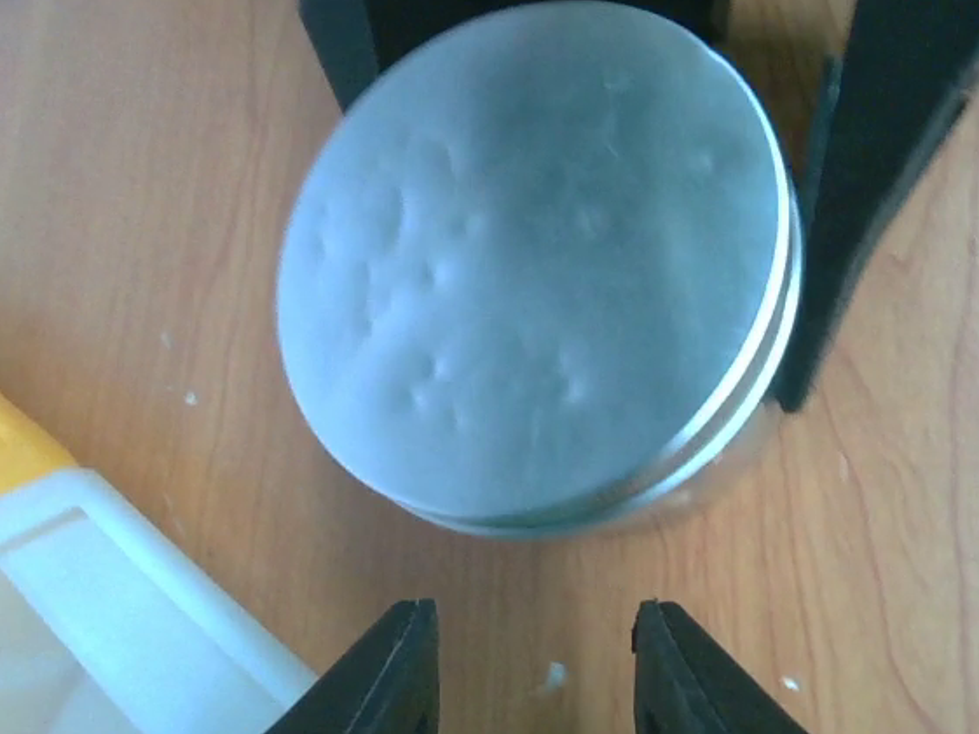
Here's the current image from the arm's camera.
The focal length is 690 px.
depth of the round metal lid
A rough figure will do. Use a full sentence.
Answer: From the look of it, the round metal lid is 97 mm from the camera.
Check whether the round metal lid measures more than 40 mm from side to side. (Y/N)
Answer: Y
